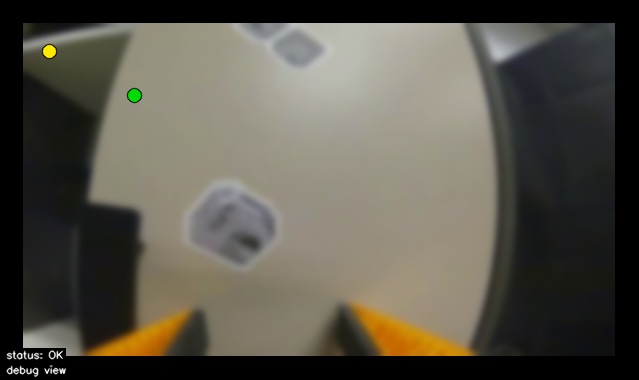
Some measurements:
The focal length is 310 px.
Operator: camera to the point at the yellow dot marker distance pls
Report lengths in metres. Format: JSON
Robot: {"estimate_m": 0.188}
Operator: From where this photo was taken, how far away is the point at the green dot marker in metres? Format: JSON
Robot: {"estimate_m": 0.137}
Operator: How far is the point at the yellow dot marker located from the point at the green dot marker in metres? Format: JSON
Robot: {"estimate_m": 0.218}
